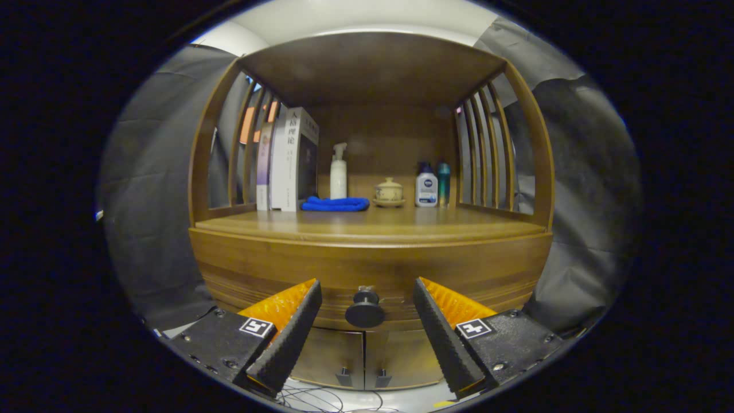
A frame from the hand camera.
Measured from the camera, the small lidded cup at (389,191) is 18 in away.
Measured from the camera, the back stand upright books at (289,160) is 14 in away.
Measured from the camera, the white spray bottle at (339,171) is 19 in away.
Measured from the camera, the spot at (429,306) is 4 in away.
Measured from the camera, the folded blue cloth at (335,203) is 15 in away.
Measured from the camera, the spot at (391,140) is 20 in away.
